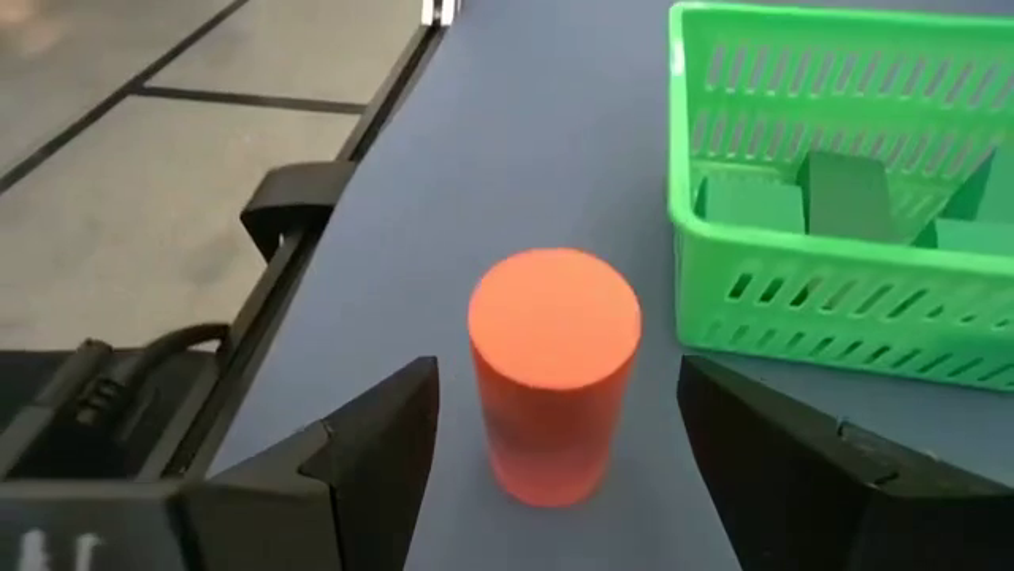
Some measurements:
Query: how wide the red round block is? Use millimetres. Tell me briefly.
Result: The red round block is approximately 24mm in width.
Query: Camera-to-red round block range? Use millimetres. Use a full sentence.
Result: The distance from the camera to the red round block is 79mm.
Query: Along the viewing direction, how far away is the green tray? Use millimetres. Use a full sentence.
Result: The estimated depth of the green tray from the camera is 101mm.
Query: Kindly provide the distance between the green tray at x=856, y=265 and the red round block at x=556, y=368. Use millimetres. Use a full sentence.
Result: A string stretched from the green tray to the red round block would measure 68mm.
